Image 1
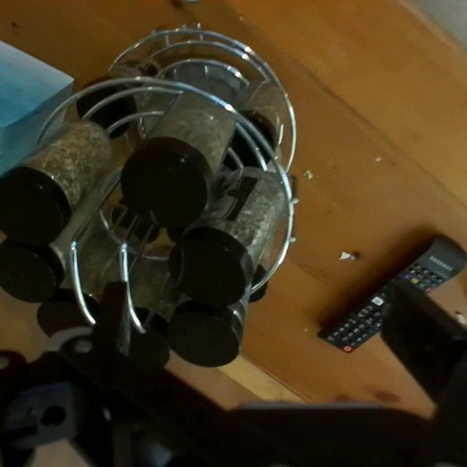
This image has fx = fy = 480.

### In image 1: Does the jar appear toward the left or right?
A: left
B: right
A

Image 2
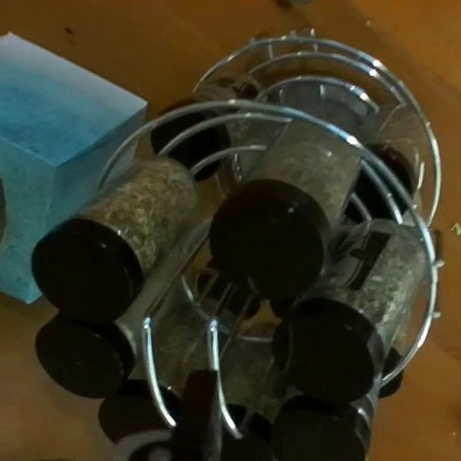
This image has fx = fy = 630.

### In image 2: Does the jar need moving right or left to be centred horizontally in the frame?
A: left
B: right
B

